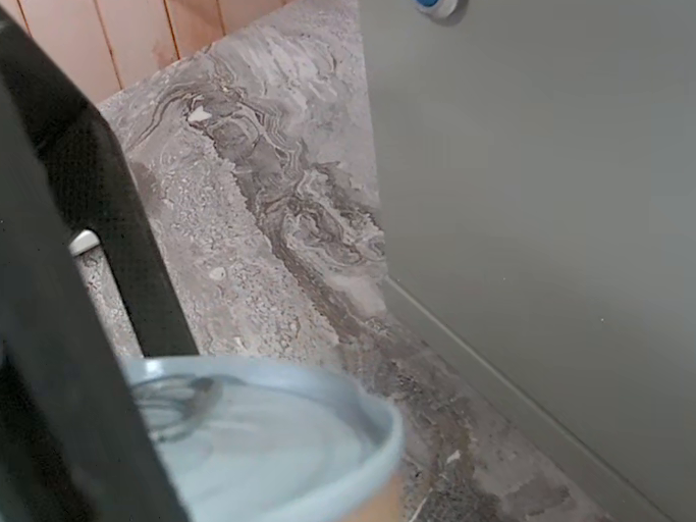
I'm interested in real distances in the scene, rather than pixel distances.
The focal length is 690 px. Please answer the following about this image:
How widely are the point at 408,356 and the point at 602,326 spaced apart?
0.115m

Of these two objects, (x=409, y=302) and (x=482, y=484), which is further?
(x=409, y=302)

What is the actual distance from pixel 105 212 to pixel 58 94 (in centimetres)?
2.4

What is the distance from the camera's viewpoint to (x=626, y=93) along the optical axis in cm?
19.9

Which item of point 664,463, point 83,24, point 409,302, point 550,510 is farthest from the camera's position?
point 83,24

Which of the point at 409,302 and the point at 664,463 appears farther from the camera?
the point at 409,302

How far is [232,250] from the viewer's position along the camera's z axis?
0.416 meters

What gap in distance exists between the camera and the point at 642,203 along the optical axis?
0.697 ft

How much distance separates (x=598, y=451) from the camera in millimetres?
285

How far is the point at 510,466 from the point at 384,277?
0.095 m

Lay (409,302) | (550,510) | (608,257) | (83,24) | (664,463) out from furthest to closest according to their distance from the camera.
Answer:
1. (83,24)
2. (409,302)
3. (550,510)
4. (664,463)
5. (608,257)

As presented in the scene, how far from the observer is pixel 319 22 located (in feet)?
2.007

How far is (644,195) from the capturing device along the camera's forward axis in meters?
0.210

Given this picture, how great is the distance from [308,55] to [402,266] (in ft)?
0.946

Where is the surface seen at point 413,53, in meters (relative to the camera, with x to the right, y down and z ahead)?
(0.020, -0.069, 0.257)

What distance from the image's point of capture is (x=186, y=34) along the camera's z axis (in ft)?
2.191

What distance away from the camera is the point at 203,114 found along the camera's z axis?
0.530m

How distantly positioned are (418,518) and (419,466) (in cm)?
2.2

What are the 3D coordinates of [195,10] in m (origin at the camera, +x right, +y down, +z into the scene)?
(-0.150, -0.235, 0.660)

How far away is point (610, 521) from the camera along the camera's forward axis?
0.966 feet

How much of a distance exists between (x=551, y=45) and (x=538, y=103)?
0.75 inches

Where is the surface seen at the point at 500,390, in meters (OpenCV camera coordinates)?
(0.056, 0.049, 0.319)
